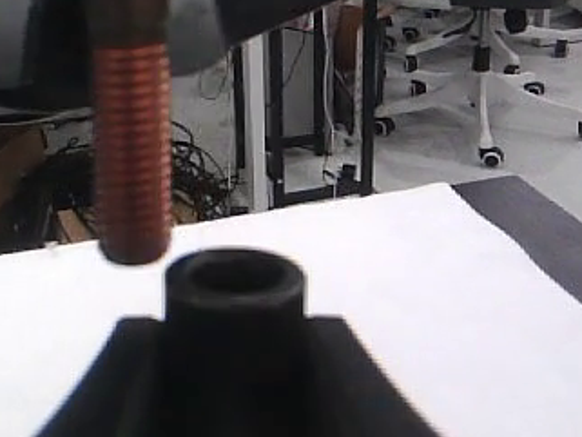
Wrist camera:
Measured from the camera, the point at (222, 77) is 3.137 m away.
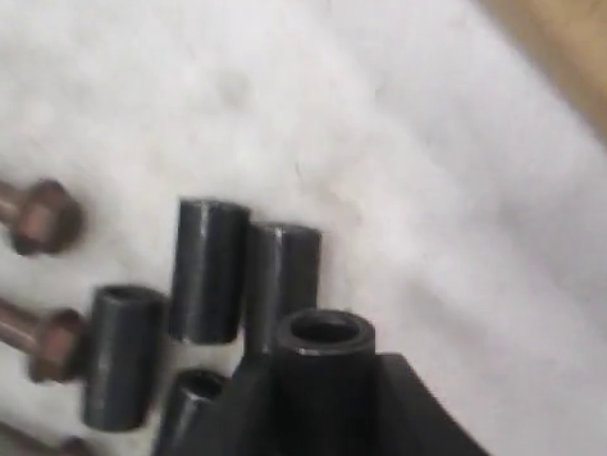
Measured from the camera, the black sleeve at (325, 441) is 0.104 m away.
